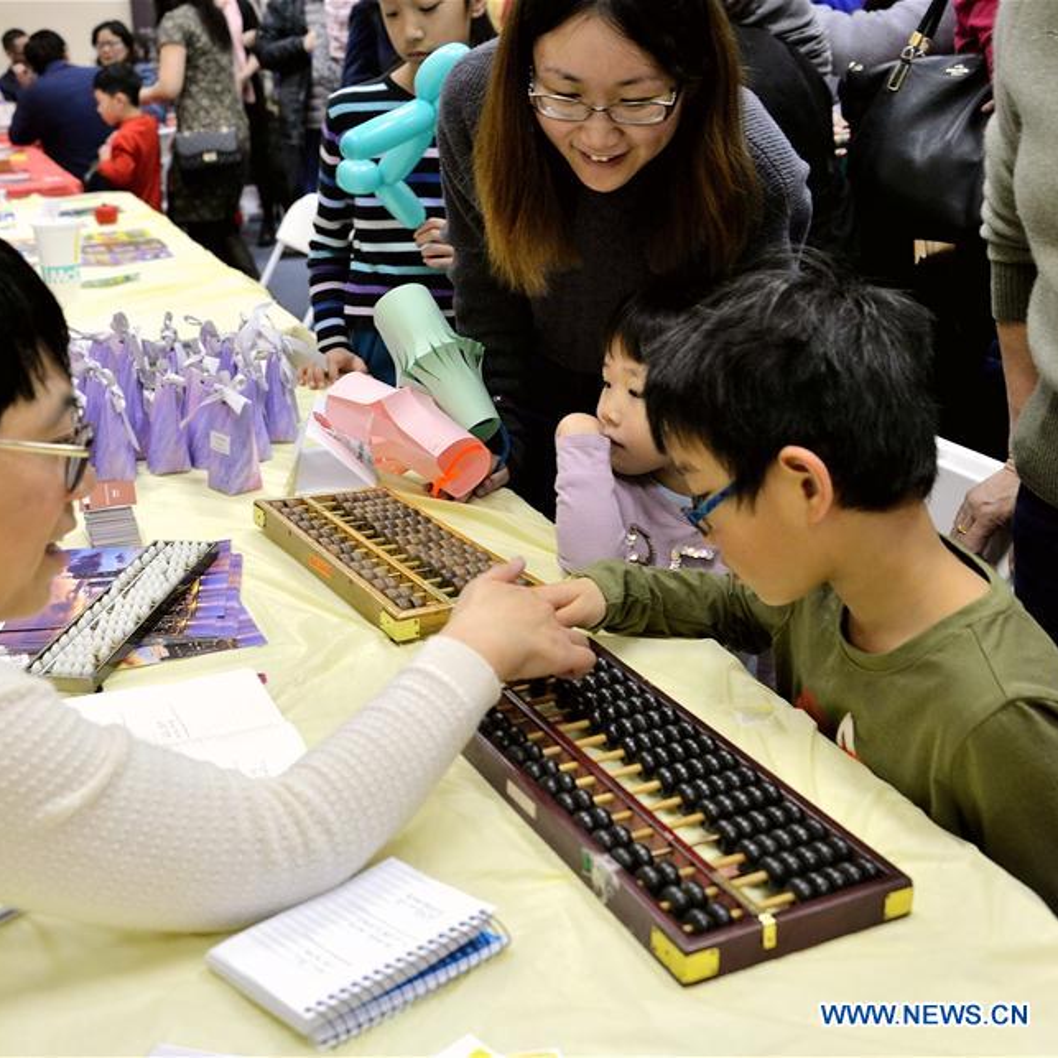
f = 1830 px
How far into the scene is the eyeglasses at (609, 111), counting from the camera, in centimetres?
Around 158.4cm.
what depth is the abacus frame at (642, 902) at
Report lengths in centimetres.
Looks like 115.5cm.
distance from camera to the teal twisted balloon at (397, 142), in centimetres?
It's about 200.7cm away.
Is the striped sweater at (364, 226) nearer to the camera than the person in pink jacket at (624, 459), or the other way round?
I'd say the person in pink jacket.
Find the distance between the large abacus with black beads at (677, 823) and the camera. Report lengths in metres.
Depth: 1.231m.
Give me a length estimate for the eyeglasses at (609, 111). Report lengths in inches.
Somewhere around 4.8in.
